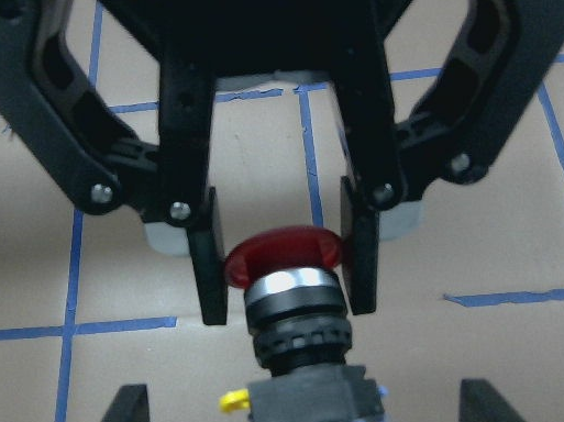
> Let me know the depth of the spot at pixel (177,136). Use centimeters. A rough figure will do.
12
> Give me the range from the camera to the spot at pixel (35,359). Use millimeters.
457
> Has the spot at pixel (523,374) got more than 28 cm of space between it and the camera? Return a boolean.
true
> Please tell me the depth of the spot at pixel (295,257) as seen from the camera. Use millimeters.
146
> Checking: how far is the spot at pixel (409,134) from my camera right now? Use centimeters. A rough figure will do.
13
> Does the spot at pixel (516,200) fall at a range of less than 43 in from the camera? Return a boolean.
true
